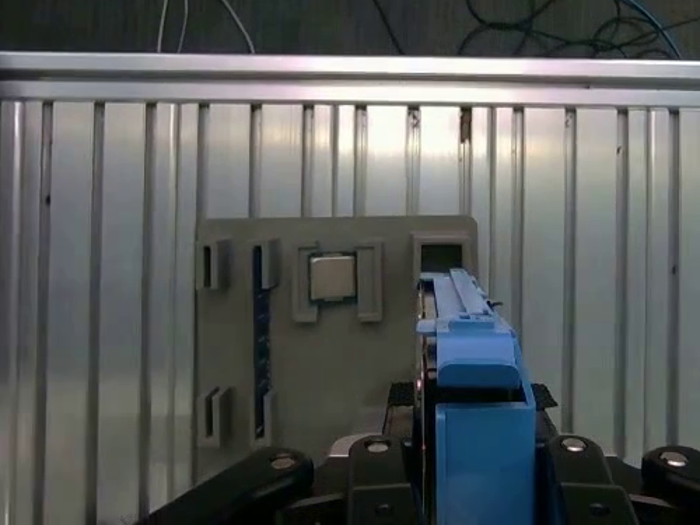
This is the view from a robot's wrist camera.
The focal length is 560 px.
The small square chip at (331,277) — how wide is it in reality? [inches] 1.3 inches
Out of the disk at (475,391) and the grey tray at (238,415), which one is the farther away? the grey tray
